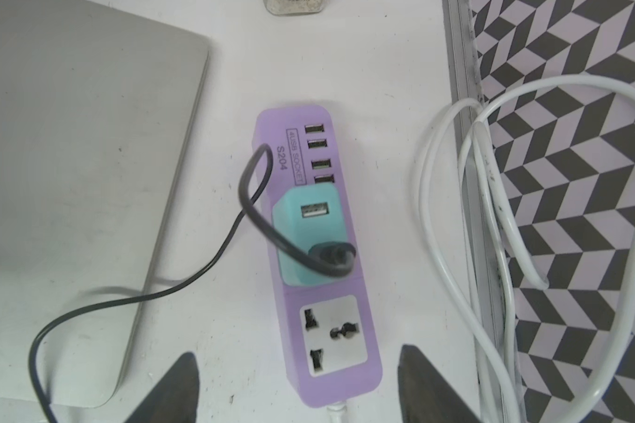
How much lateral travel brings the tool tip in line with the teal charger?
right: 1.1 centimeters
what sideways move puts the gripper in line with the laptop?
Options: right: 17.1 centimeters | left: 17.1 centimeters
left: 17.1 centimeters
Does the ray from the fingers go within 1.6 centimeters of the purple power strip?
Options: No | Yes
No
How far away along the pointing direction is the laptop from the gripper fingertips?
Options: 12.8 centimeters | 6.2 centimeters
12.8 centimeters
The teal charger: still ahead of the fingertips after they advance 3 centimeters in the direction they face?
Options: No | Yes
Yes
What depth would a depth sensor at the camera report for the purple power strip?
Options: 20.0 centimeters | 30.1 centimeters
20.0 centimeters
